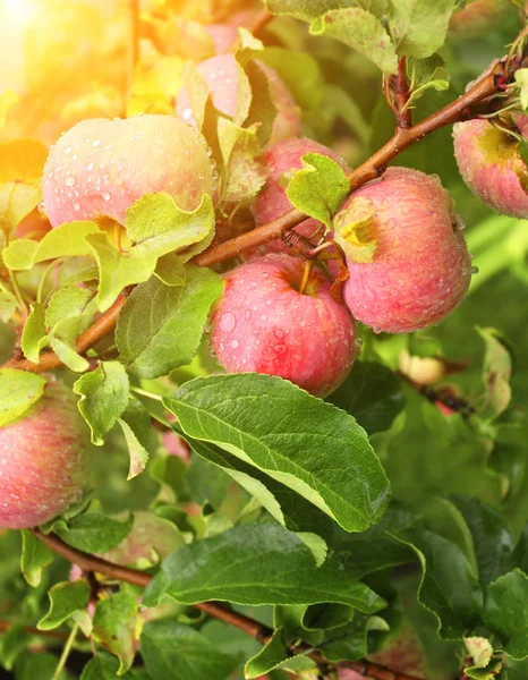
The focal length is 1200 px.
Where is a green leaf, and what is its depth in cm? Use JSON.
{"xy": [248, 575], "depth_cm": 57.5}
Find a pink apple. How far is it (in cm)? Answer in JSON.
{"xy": [124, 167], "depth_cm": 49.8}
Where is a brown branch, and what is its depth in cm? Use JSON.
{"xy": [365, 168], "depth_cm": 50.3}
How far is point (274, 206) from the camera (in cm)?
54.6
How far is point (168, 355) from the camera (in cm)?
53.6
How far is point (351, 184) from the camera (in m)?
0.502
